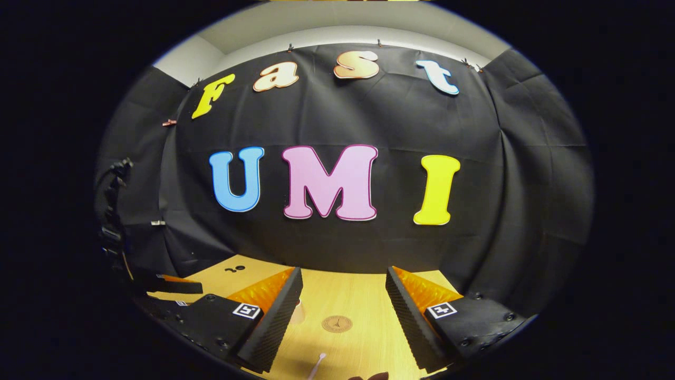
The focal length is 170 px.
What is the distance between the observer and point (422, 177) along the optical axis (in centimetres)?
57.6

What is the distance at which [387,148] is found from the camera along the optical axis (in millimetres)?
579

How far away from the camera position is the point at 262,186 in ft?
2.113

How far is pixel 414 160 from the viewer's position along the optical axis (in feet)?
1.879

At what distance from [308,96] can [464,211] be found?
84.7cm

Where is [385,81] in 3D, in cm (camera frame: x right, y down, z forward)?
(20.3, -55.3, 54.9)

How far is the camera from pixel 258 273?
0.676 m

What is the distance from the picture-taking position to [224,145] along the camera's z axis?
2.024 feet

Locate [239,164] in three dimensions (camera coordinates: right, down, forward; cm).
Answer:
(-42.5, -15.2, 63.1)

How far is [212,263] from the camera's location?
748 mm

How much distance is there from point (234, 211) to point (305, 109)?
60.1cm

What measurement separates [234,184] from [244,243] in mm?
351

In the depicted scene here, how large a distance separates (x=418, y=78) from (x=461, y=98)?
234mm

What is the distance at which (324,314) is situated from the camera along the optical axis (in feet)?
1.368

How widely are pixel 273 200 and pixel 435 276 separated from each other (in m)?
0.801

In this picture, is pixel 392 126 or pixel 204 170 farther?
pixel 204 170

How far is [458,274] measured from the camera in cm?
59.6

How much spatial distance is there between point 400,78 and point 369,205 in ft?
2.129

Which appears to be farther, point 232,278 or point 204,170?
point 204,170

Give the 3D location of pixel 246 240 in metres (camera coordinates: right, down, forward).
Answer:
(-0.470, 0.260, 0.744)

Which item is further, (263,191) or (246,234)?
(246,234)
